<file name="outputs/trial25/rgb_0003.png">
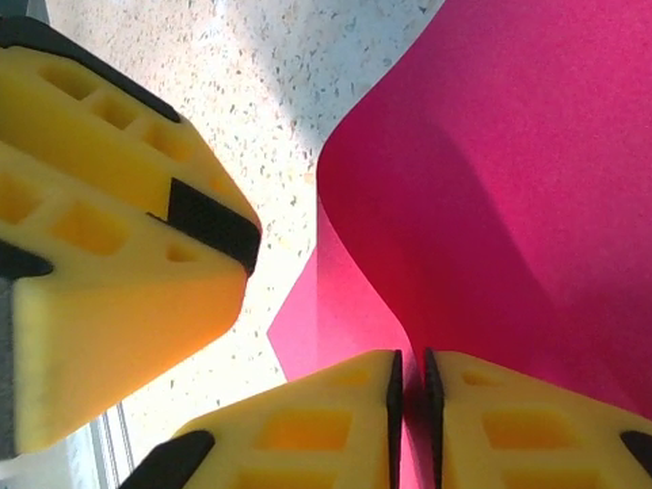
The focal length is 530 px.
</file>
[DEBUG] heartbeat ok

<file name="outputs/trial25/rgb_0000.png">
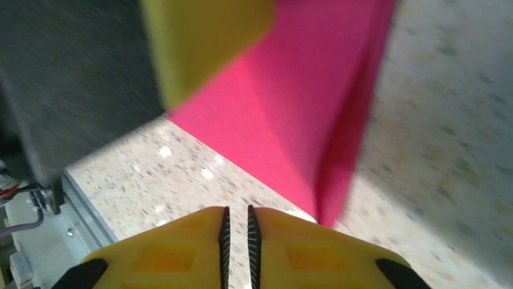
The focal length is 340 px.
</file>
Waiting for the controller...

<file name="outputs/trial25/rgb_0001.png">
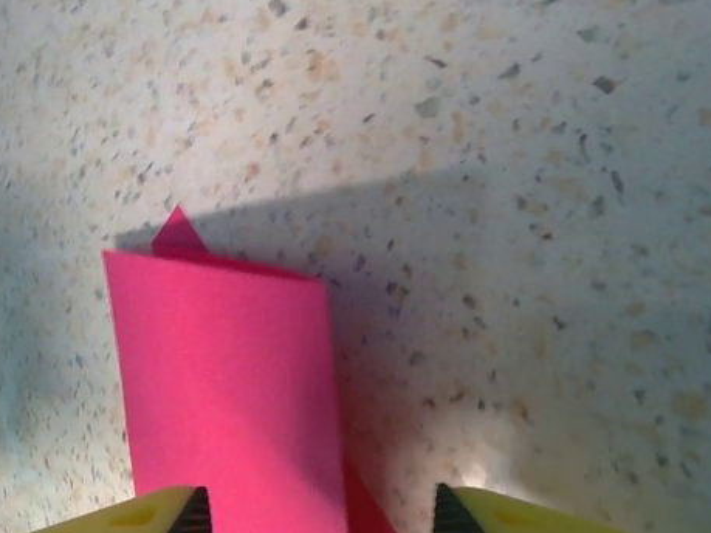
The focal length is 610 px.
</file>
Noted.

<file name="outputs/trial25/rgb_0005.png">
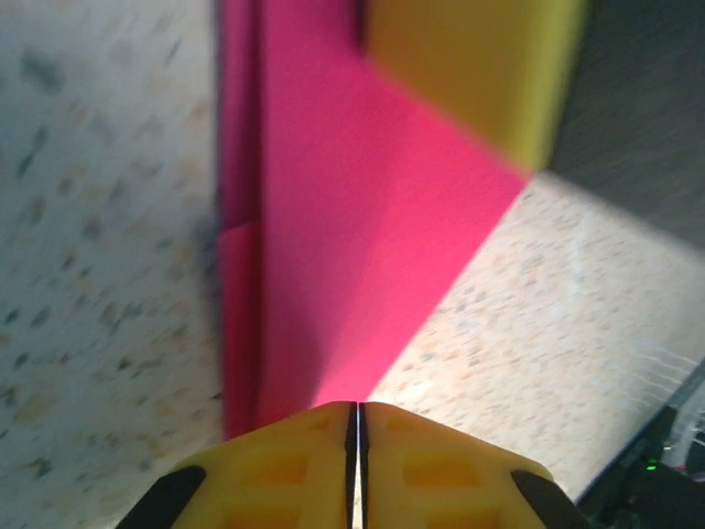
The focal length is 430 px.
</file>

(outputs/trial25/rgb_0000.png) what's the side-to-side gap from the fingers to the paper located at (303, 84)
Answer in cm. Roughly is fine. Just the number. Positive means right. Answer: 2
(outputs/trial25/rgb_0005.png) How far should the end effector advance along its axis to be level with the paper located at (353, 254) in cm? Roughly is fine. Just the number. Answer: 2
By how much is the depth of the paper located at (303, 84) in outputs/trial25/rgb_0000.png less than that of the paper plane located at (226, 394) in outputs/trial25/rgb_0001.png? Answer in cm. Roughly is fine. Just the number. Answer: 2
